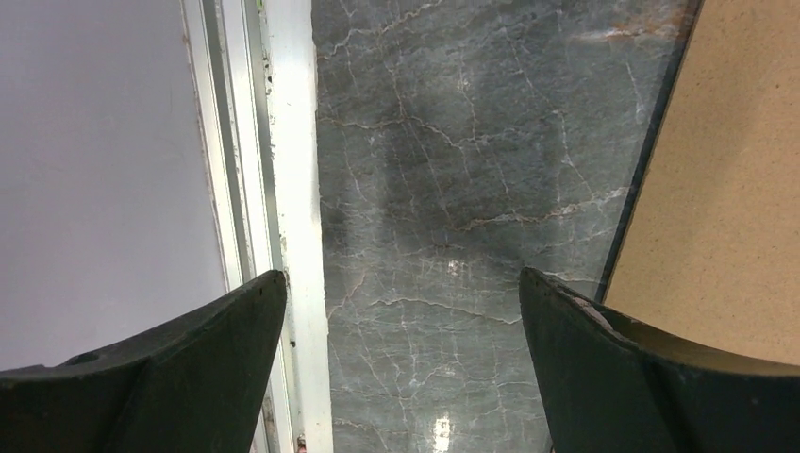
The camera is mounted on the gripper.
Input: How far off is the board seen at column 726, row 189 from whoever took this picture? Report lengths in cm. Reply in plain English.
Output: It's roughly 12.4 cm from the lens.
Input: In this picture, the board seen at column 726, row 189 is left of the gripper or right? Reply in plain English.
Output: Right, I think.
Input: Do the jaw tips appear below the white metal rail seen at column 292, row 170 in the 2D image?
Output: Yes.
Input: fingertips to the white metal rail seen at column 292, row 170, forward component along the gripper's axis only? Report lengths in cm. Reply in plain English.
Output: 4.4 cm or so.
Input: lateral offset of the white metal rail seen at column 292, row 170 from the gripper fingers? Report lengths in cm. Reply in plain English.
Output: 4.4 cm to the left, approximately.
